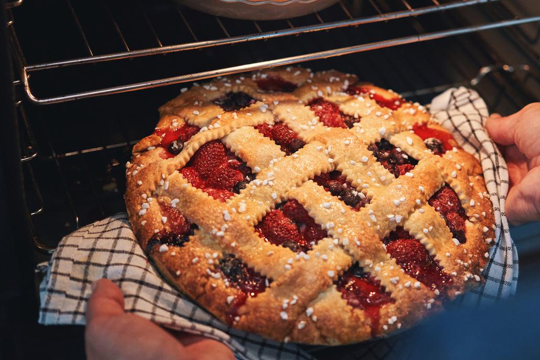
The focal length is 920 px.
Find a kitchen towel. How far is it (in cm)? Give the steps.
Position in the image: (186, 316)
Edge pixels: (42, 309), (503, 209)
Apparent span = √((503 - 42)² + (309 - 209)²) = 472 px
Actual span ≈ 33.8 cm
Depth = focal length × actual span / apparent span = 920 × 33.8 / 472 = 65.9 cm
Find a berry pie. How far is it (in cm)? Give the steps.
Position in the image: (309, 206)
Edge pixels: (128, 170), (492, 241)
Apparent span = √((492 - 128)² + (241 - 170)²) = 371 px
Actual span ≈ 27.9 cm
Depth = focal length × actual span / apparent span = 920 × 27.9 / 371 = 69.2 cm
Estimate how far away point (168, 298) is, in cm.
64.9
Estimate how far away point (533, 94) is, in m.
0.907
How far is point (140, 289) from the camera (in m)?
0.645
